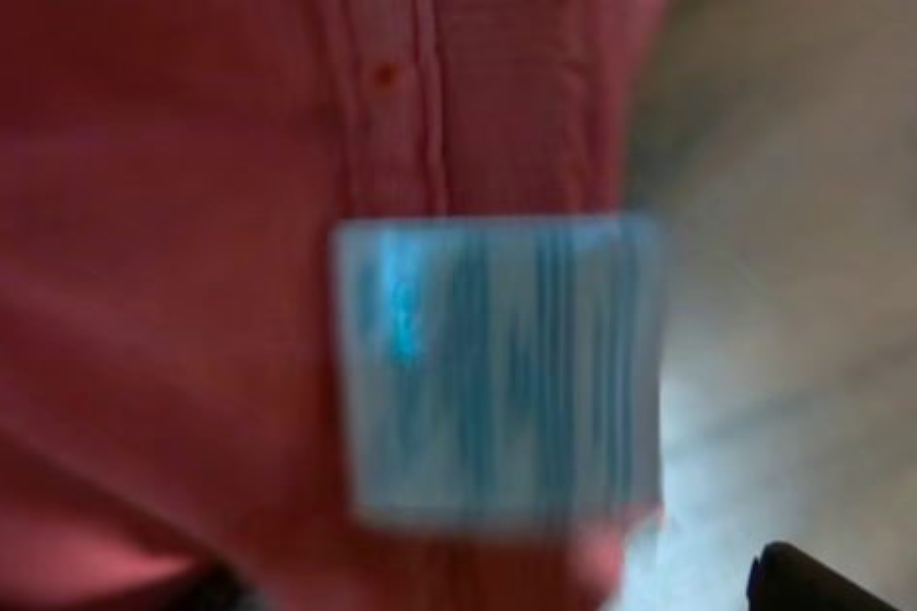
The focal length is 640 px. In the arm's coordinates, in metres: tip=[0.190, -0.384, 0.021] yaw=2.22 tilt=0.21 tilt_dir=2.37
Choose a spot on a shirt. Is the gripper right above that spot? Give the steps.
Shirt: pixel (144, 143)
Spot straight below the gripper: (483, 464)
Gap right in the picture ≈ -0.049 m
Gap up in the picture ≈ 0.059 m
Picture right, in the arm's axes = (cos(yaw), sin(yaw)) = (cos(2.22), sin(2.22)) = (-0.605, 0.797)
Picture up, in the arm's axes = (-sin(yaw), cos(yaw)) = (-0.797, -0.605)
Move = gap right × picture right + gap up × picture up = -0.049 × (-0.605, 0.797) + 0.059 × (-0.797, -0.605) = (-0.017, -0.075) m
Goal = tip + move = (0.190, -0.384) + (-0.017, -0.075) = (0.173, -0.459) m
Length of the move = √((-0.017)² + (-0.075)²) = 0.077 m
Lined up (within 0.02 m)? 0.077 ≥ 0.02, so no
